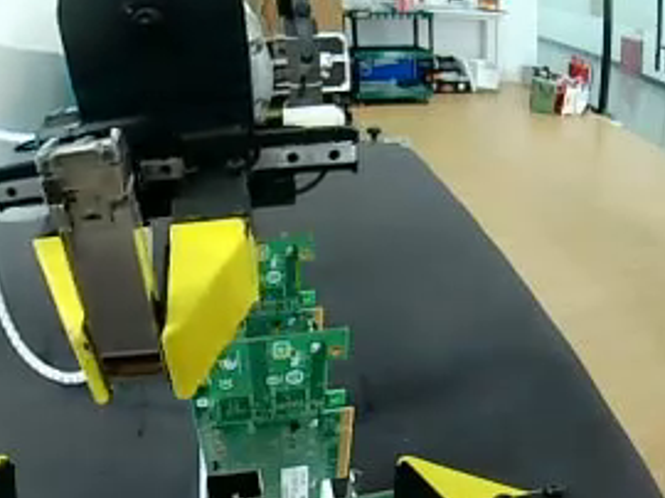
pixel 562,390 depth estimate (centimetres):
36.2
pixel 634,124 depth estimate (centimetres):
362.5
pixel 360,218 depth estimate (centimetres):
60.8
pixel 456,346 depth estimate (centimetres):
41.0
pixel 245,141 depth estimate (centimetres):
17.2
